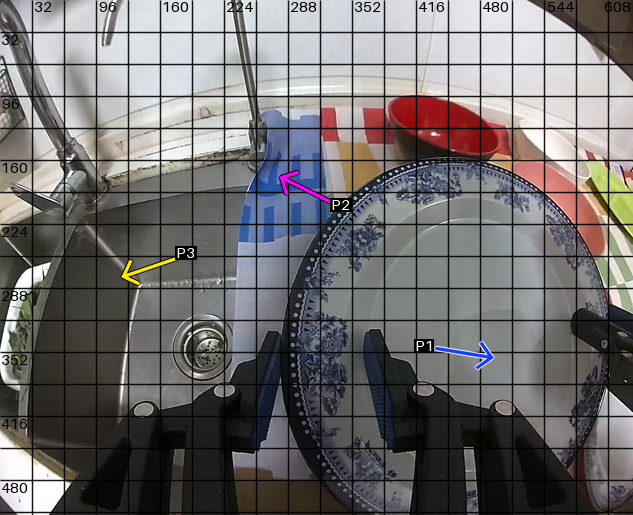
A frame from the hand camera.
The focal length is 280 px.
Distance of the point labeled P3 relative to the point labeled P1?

From the point labeled P1 to the point labeled P3 it is 50.5 centimetres.

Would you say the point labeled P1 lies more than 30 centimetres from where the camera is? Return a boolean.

false

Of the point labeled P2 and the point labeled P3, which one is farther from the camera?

From the camera's viewpoint, the farther of the point labeled P3 and the point labeled P2 is the point labeled P3.

